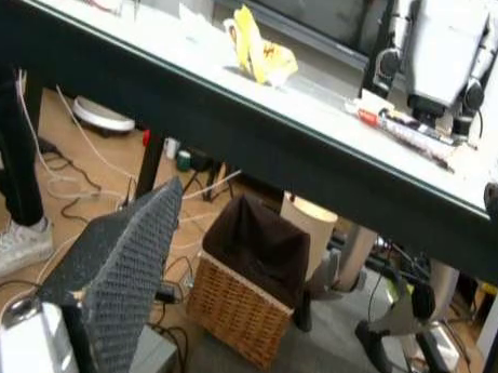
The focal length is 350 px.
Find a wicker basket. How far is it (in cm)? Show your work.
Location: (227, 305)
Edges: (217, 338), (253, 284)
Size in the image = √((253 − 217)² + (338 − 284)²) = 65 px
Physical size ≈ 18.4 cm
Distance = focal length × physical size ÷ size in the image = 350 × 18.4 ÷ 65 = 99.1 cm
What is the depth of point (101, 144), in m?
2.19
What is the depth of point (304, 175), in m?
0.29
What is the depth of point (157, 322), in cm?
120.4
